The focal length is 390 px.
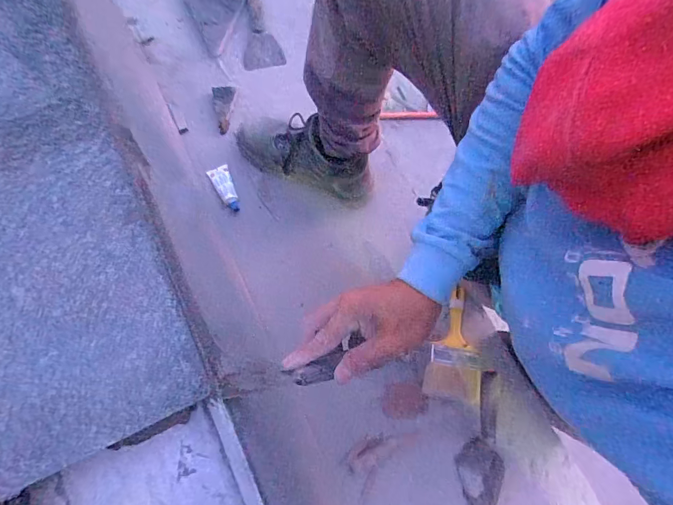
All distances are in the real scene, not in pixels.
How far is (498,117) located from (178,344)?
0.33 meters

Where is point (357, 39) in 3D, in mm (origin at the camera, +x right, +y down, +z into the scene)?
(28, -282, 516)

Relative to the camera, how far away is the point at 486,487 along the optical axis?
750mm

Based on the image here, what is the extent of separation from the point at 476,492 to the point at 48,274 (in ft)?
2.61

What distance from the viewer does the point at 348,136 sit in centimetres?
66.9

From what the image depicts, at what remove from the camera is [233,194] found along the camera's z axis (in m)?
0.82

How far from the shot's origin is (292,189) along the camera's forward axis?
0.84m

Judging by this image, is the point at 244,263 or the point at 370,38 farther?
the point at 244,263

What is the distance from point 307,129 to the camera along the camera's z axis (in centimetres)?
72.3

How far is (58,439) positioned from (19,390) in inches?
2.01

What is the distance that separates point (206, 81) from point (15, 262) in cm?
71.4

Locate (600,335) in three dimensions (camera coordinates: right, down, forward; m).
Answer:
(0.156, 0.049, 0.235)

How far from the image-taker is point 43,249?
32.6cm

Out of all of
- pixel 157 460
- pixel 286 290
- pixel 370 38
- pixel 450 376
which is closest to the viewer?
pixel 157 460

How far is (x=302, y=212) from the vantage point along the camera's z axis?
84.6cm

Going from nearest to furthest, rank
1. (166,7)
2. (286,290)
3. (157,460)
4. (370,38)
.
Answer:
(157,460)
(370,38)
(286,290)
(166,7)

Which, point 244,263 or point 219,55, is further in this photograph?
point 219,55

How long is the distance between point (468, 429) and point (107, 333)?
0.69 meters

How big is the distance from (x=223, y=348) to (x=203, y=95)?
589 millimetres

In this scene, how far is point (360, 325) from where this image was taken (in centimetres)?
35.6

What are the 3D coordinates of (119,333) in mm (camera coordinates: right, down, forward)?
(-178, 66, 312)

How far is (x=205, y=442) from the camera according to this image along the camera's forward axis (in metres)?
0.34

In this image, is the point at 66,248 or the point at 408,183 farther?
the point at 408,183
